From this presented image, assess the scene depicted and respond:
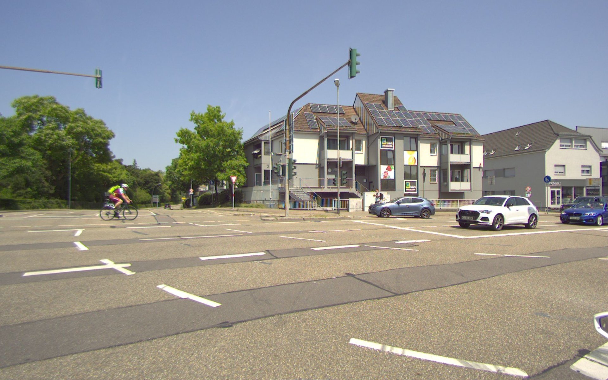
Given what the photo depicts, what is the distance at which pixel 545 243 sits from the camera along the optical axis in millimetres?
9651

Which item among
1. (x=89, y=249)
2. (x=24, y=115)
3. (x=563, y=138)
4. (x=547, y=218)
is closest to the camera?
(x=89, y=249)

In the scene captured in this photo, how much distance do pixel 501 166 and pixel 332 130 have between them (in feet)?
102

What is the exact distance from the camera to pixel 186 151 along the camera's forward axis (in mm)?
37464

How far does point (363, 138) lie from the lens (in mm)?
34488

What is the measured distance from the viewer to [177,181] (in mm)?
56505

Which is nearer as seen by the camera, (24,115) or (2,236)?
(2,236)

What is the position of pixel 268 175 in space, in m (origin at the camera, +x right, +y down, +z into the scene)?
(-4.59, -1.99, 37.88)

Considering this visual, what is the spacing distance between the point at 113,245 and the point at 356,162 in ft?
94.5

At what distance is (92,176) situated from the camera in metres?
58.9

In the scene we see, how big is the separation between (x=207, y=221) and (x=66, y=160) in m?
49.1

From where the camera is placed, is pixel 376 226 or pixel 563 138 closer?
pixel 376 226

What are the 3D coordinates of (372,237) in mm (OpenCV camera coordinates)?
(2190, 1436, 10369)

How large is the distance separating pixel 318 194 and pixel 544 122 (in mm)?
36559

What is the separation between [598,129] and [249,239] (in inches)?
2810

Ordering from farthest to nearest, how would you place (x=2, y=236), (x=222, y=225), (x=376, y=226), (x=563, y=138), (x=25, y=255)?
(x=563, y=138), (x=376, y=226), (x=222, y=225), (x=2, y=236), (x=25, y=255)

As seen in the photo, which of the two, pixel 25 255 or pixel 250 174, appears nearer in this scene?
pixel 25 255

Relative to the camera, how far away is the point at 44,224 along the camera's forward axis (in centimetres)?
1218

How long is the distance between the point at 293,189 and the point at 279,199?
6.81ft

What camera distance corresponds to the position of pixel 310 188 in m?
31.4

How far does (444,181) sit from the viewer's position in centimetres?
3598

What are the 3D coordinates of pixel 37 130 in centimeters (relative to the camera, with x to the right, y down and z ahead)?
(-3945, -876, 4579)

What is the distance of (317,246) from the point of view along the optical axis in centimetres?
835
